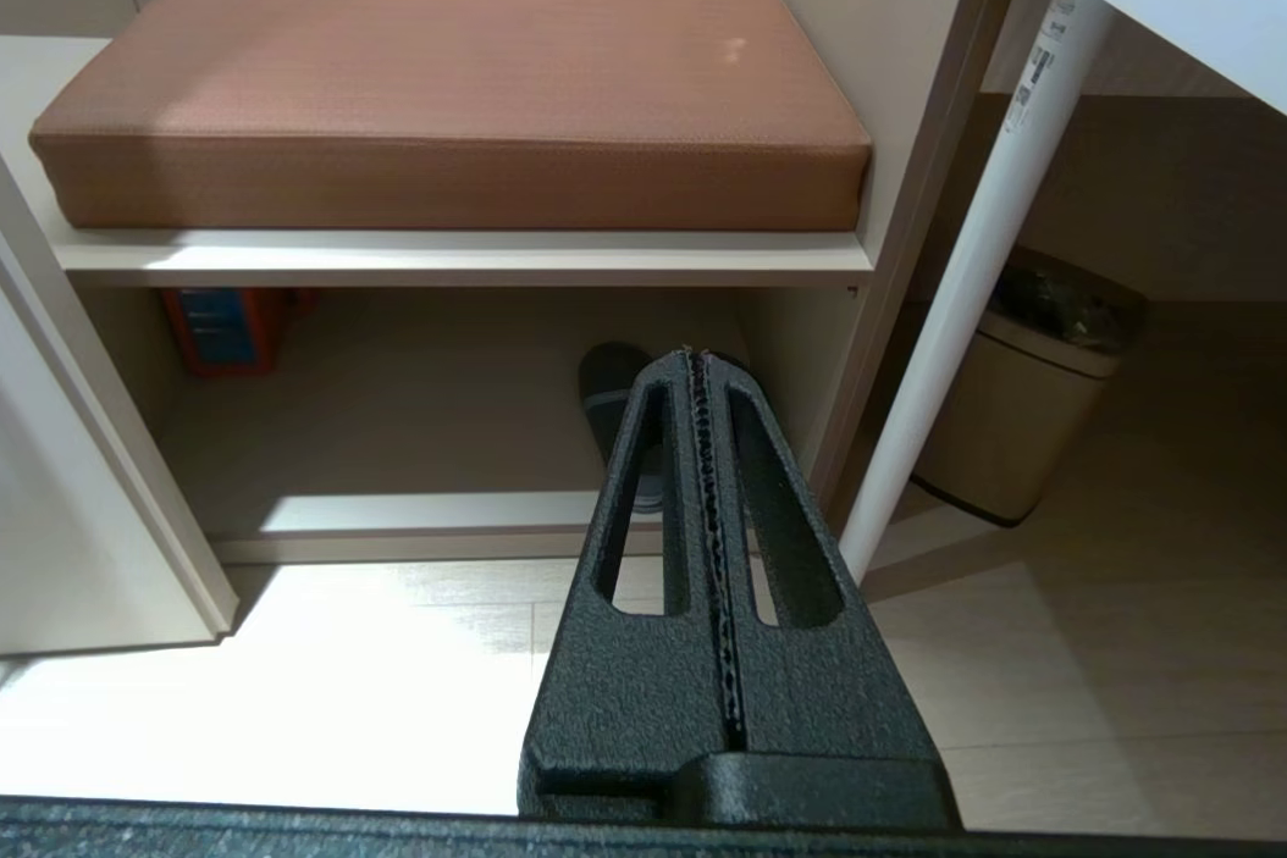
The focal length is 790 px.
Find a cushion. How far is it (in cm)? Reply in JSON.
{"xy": [296, 103], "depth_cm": 64.8}
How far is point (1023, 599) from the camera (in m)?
0.938
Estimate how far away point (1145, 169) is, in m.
1.211
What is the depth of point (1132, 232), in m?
1.294
